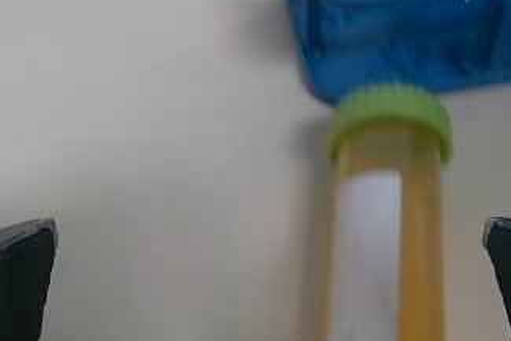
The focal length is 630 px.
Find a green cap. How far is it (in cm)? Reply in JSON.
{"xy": [376, 104], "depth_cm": 16.6}
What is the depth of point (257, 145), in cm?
20.0
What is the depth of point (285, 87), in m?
0.21
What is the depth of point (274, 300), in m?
0.17
